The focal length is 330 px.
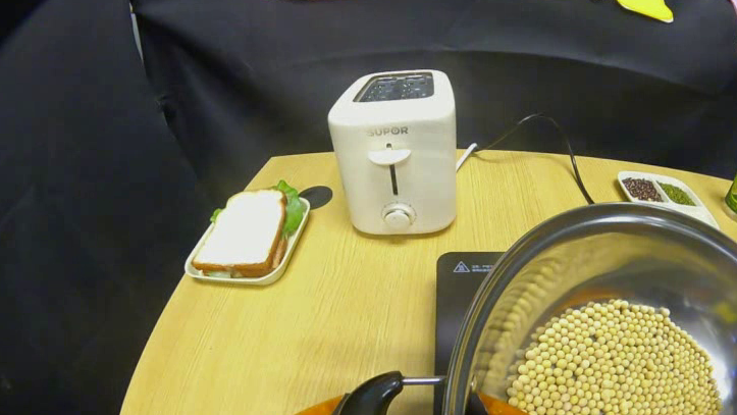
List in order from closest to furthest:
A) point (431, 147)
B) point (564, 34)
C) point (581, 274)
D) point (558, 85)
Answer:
1. point (581, 274)
2. point (431, 147)
3. point (564, 34)
4. point (558, 85)

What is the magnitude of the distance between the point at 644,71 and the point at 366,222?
24.33 inches

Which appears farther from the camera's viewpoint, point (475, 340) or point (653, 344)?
point (653, 344)

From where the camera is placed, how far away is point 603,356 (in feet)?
0.45

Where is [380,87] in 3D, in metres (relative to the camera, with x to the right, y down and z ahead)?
(0.009, -0.155, 0.348)

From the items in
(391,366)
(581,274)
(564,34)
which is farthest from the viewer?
(564,34)

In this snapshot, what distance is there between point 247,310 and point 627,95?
0.72 m

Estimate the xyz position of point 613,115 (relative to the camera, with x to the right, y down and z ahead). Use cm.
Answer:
(45.1, -22.9, 47.8)

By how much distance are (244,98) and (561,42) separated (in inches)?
22.18

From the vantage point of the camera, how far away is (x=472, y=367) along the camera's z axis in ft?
0.33

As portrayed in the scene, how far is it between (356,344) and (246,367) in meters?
0.10

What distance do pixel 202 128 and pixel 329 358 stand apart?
0.55 metres

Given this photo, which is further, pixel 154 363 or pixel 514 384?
pixel 154 363

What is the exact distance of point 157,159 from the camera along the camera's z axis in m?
0.53

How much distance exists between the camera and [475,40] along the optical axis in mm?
457

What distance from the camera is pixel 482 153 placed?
19.49 inches

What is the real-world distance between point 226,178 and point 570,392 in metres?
0.69

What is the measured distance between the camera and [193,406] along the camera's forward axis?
0.20 meters

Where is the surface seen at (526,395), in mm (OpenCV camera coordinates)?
(82, 111, 130)

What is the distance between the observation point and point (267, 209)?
35.2 centimetres

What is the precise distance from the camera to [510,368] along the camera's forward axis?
5.61 inches

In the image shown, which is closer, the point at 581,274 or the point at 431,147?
the point at 581,274

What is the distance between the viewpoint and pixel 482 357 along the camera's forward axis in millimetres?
123
